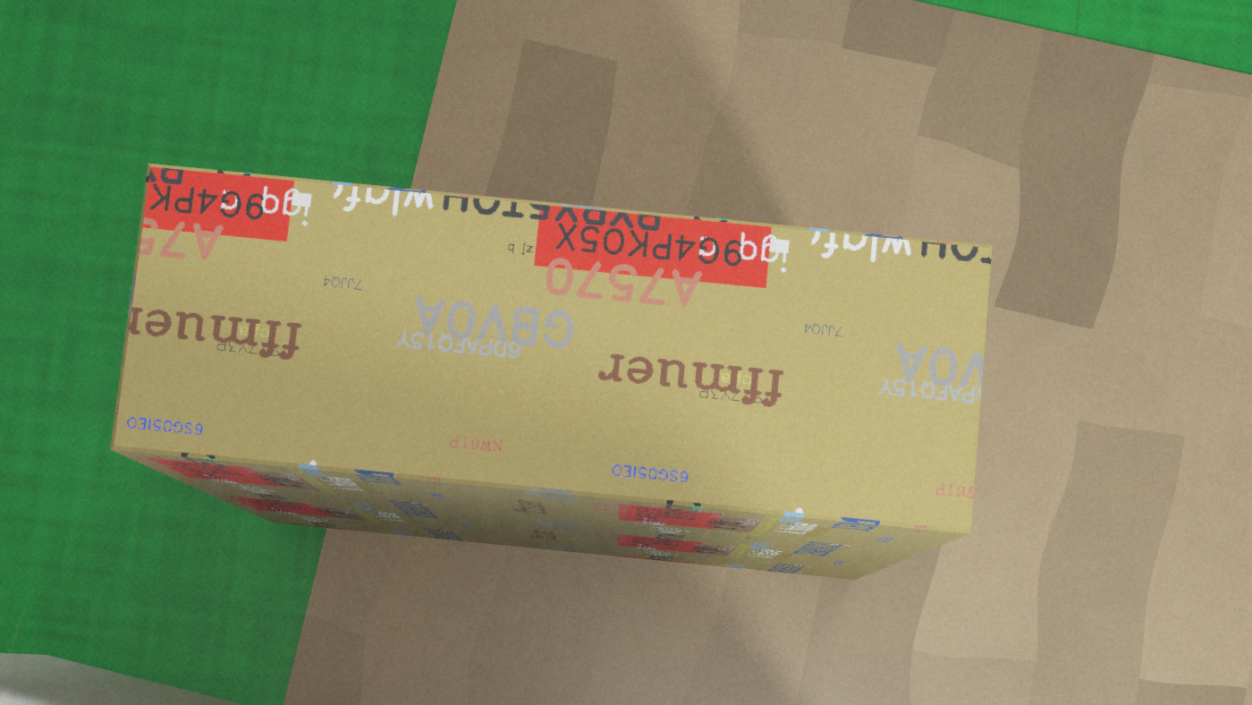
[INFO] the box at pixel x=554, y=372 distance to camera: 44 centimeters
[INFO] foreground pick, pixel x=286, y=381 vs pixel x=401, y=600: pixel x=286, y=381
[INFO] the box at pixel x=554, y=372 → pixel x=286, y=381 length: 5 centimeters
